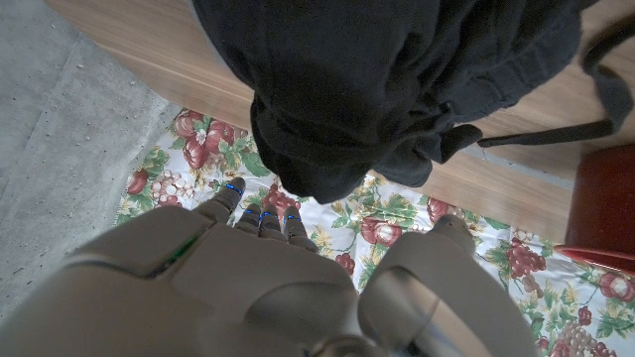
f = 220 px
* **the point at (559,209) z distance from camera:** 324 mm
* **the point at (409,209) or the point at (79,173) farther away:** the point at (409,209)
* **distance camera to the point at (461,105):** 120 mm
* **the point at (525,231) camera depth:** 513 mm
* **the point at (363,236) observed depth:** 483 mm
